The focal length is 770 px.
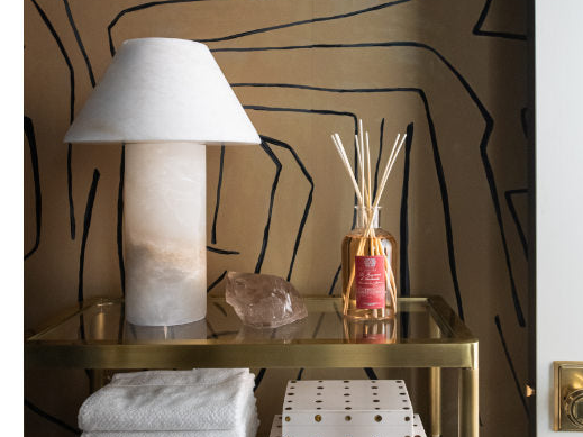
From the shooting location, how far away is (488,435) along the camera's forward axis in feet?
3.92

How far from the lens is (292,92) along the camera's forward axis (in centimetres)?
121

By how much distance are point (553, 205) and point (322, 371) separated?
438 mm

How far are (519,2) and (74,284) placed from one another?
827 millimetres

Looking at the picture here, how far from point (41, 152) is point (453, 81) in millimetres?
657

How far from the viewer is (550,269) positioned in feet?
3.58

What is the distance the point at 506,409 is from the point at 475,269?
22 cm

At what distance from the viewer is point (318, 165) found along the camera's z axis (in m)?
1.21

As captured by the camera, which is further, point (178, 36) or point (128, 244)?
point (178, 36)

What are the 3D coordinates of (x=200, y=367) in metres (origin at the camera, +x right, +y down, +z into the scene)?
(-0.11, 0.18, 0.94)

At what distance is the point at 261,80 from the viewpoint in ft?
3.97

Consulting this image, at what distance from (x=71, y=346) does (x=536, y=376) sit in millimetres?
643

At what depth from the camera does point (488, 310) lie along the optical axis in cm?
119

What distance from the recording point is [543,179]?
42.9 inches

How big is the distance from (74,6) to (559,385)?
3.08ft

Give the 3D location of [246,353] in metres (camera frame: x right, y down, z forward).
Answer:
(-0.05, 0.16, 0.91)

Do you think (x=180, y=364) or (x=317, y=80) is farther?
(x=317, y=80)

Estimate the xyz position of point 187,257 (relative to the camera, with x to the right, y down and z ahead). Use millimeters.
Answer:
(-135, 51, 1005)

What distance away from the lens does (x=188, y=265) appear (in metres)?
1.01

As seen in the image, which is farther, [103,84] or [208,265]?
[208,265]

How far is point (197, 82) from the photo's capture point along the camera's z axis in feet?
3.15
